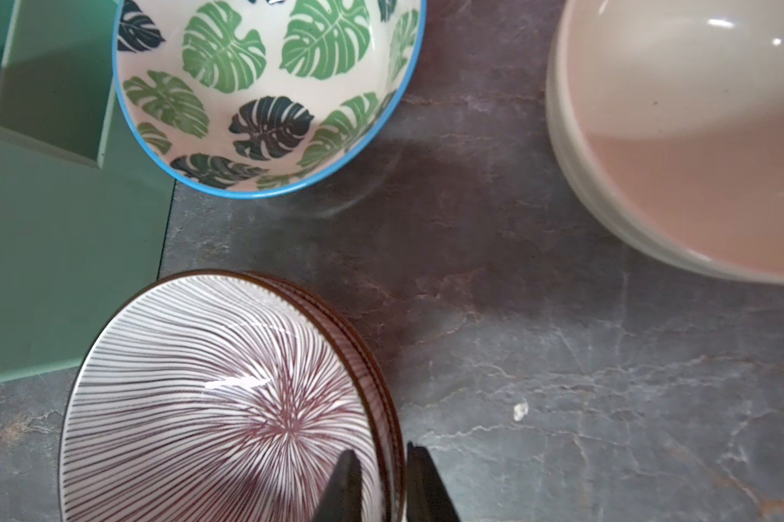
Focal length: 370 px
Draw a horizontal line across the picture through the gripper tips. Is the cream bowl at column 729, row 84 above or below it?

The cream bowl at column 729, row 84 appears above the gripper tips in the picture.

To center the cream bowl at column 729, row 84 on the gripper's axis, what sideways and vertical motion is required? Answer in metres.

The alignment correction needed for the cream bowl at column 729, row 84 in the gripper frame is 0.137 m right and 0.081 m up.

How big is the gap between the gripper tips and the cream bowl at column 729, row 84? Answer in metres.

My estimate: 0.186 m.

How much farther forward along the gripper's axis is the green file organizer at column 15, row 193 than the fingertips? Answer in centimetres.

Roughly 5.8 cm ahead of the tips.

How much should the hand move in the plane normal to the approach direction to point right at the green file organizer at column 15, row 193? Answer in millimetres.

The gripper should go 125 mm left and 51 mm up.

